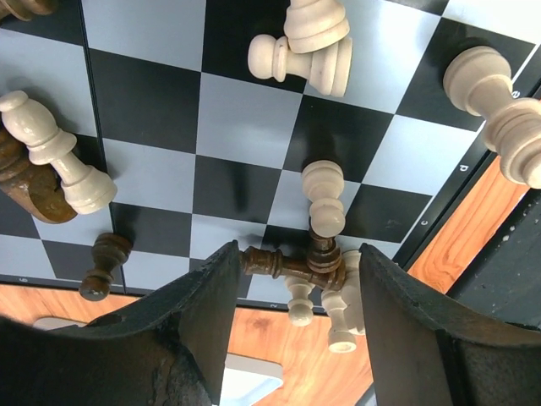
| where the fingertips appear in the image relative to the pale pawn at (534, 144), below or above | below |
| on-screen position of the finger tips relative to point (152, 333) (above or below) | above |
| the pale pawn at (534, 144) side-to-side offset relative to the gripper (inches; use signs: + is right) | +2.0 |
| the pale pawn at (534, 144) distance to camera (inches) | 3.1 |
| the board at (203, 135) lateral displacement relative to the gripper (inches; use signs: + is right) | -1.3 |
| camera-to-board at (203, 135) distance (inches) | 5.0 |
